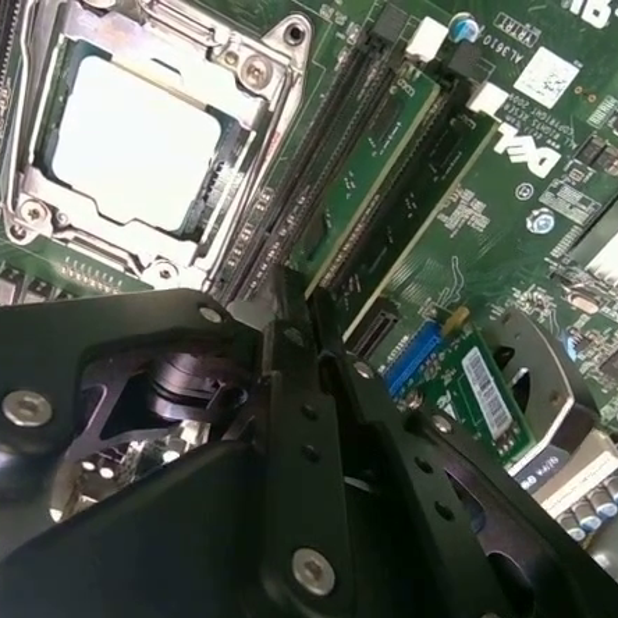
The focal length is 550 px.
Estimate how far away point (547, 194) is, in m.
0.17
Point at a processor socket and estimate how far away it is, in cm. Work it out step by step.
Pixel: (153, 119)
Edges: (15, 126), (273, 156)
Apparent size = sqrt((273 - 15)^2 + (156 - 126)^2) = 260 px
Real size: about 7.9 cm
Depth = focal length * real size / apparent size = 550 * 7.9 / 260 = 16.7 cm
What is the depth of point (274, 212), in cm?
17.5
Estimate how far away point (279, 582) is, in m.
0.06
